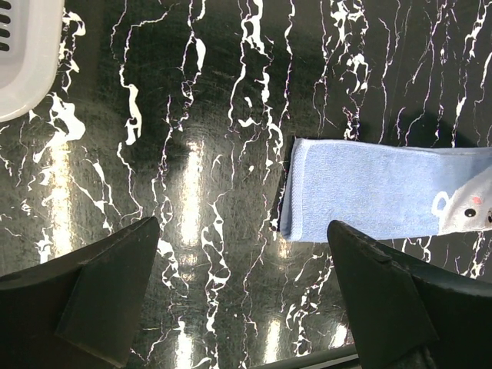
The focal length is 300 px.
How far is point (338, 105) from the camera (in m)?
0.341
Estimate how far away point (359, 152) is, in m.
0.358
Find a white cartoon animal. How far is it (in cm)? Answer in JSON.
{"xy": [467, 211], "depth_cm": 43.2}
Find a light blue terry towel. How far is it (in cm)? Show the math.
Pixel: (393, 192)
Edges: (385, 239), (387, 146)
Apparent size = sqrt((387 - 385)^2 + (239 - 146)^2) = 93 px
Real size ≈ 12.3 cm
Distance from the camera = focal length * real size / apparent size = 300 * 12.3 / 93 = 39.7 cm
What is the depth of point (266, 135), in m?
0.316
